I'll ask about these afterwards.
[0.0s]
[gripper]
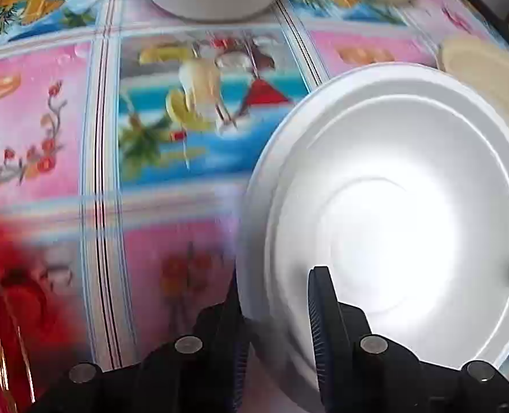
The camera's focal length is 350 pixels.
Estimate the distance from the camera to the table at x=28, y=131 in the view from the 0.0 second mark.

17.7 centimeters.

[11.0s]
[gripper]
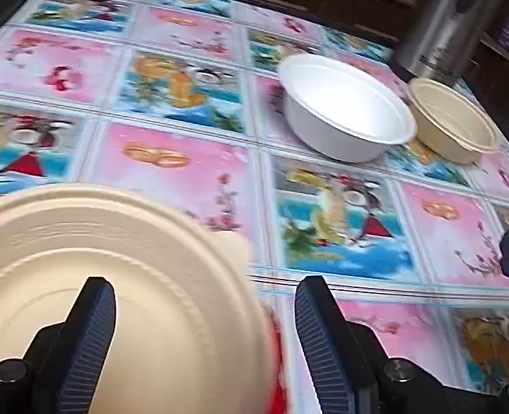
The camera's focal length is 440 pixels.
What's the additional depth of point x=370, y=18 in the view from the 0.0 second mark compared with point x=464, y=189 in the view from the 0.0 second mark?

15.4 centimeters.

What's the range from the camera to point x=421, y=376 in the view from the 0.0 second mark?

6.2 centimeters.

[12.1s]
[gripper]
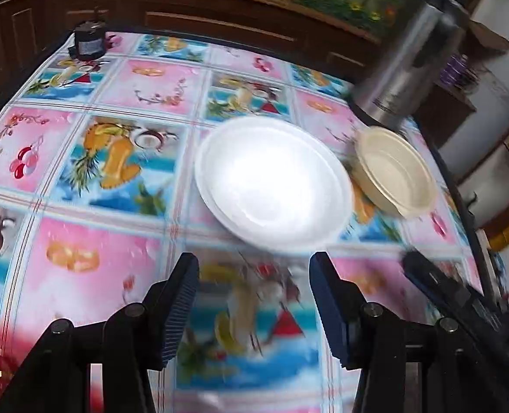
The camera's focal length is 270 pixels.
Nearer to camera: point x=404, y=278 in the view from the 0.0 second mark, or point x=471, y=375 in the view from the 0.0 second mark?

Point x=471, y=375 in the view from the 0.0 second mark.

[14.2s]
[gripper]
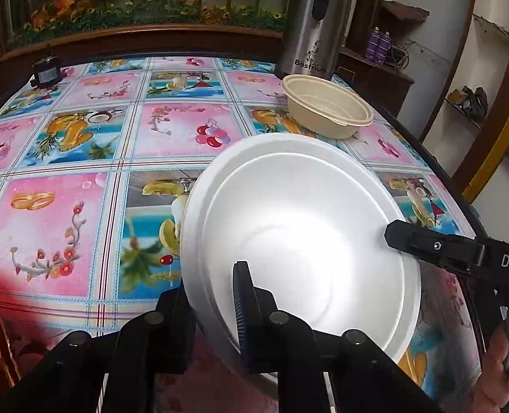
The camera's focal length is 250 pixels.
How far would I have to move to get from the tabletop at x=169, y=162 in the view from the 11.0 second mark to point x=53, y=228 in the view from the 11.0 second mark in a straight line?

17.1 centimeters.

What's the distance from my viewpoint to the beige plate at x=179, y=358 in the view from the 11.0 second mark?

18.1 centimeters.

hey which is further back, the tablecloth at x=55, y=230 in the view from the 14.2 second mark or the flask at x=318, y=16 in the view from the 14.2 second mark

The flask.

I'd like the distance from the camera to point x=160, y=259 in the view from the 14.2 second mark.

16.9 centimeters.

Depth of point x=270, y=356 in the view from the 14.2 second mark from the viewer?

6.6 centimeters.

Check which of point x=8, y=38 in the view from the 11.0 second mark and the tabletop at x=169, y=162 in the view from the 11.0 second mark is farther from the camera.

Point x=8, y=38 in the view from the 11.0 second mark.

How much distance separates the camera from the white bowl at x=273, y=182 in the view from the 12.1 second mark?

28.6 centimeters.

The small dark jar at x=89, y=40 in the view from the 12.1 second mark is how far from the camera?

29.7 centimeters.

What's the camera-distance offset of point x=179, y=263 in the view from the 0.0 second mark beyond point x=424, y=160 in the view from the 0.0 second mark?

2.1 centimeters.

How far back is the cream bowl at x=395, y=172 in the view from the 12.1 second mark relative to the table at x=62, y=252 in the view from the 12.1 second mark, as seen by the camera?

18.6 centimeters.

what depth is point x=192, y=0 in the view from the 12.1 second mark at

81.9 centimeters.

